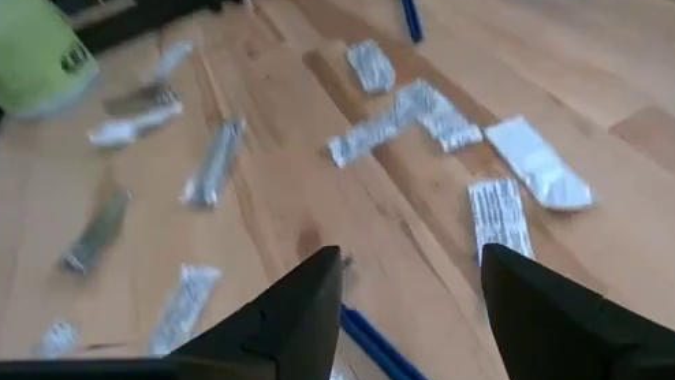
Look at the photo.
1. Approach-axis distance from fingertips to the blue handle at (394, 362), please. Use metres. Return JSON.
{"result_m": 0.068}
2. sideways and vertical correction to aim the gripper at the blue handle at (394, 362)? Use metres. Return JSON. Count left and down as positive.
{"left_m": 0.002, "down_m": 0.095}
